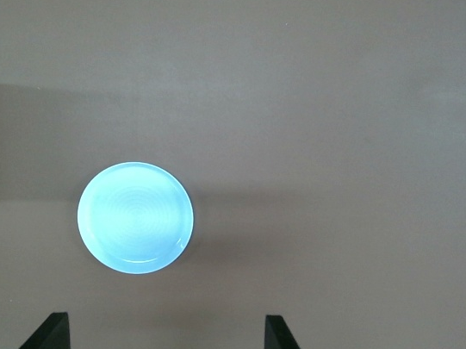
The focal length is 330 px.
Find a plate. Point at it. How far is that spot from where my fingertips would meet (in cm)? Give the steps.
Where the fingertips would meet: pixel (170, 323), depth: about 16.4 cm
Plate: pixel (135, 217), depth: about 55.1 cm
Forward = object depth - fingertip depth = 55.1 - 16.4 = 38.7 cm
Right of the fingertips: about -8.3 cm
Down from the fingertips: about -3.4 cm
Total distance = sqrt(forward^2 + right^2 + down^2) = sqrt(38.7^2 + (-8.3)^2 + (-3.4)^2) = 39.7 cm
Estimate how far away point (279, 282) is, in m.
0.579
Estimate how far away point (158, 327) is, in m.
0.590
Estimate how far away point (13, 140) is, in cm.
52.4
